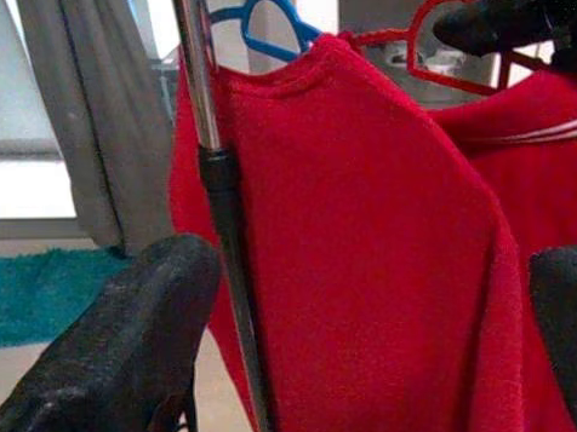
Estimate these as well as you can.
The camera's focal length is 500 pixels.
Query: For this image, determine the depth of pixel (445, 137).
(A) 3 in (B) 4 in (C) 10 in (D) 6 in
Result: C
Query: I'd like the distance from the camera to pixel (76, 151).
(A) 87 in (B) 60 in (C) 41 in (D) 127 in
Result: C
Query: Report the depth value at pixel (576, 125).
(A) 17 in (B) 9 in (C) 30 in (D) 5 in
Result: B
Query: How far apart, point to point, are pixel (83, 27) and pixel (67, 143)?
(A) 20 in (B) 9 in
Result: B
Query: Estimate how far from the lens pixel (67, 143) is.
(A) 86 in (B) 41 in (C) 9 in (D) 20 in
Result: B
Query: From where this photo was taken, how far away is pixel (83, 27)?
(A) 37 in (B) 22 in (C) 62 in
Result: A
